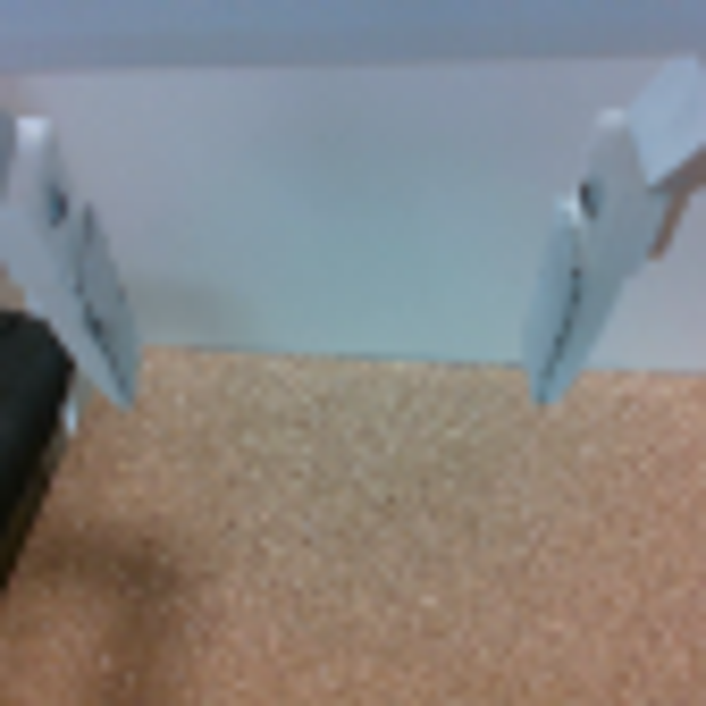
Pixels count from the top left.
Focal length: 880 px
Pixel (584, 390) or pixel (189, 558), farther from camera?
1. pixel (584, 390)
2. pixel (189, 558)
1.
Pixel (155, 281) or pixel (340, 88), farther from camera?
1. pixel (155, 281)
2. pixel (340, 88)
1.
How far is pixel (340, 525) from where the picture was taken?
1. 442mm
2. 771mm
1.
